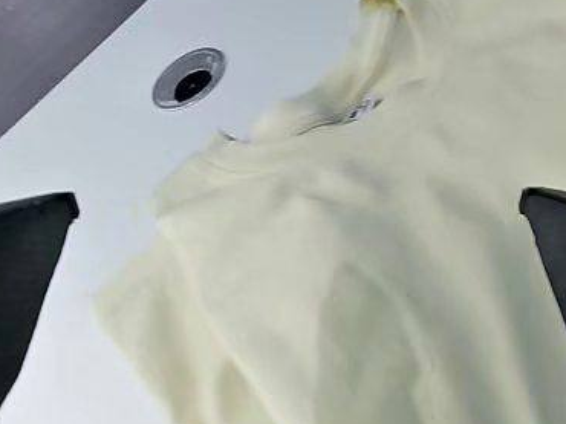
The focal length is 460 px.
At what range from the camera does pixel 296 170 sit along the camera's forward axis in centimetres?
26.0

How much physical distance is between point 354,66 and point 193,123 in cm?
12.5

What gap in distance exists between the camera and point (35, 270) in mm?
92

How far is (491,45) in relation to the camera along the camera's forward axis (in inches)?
9.64

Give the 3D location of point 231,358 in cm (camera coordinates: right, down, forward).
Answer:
(-2.2, 6.4, 20.9)

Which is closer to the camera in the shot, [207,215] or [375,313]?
[375,313]

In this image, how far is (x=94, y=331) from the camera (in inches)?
10.48

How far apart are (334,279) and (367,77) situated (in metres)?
0.140

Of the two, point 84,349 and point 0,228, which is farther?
point 84,349

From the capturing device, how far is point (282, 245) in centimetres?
23.2

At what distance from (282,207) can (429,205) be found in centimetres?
8.0

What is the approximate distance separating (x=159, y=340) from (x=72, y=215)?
0.147m

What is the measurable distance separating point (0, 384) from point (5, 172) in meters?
0.384

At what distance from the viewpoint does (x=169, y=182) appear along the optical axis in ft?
1.035

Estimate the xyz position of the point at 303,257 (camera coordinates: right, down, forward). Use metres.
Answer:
(0.010, 0.022, 0.221)

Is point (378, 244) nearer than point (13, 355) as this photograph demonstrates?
No

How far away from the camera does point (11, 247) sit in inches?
3.33

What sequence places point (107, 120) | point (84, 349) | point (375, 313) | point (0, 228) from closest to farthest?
point (0, 228) < point (375, 313) < point (84, 349) < point (107, 120)

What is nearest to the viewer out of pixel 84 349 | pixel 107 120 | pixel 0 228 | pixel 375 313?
pixel 0 228

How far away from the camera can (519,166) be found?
192 mm

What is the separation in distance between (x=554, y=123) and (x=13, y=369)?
213mm

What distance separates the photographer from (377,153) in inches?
9.39

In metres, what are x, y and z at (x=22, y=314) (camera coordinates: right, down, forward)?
(-0.045, 0.018, 0.088)
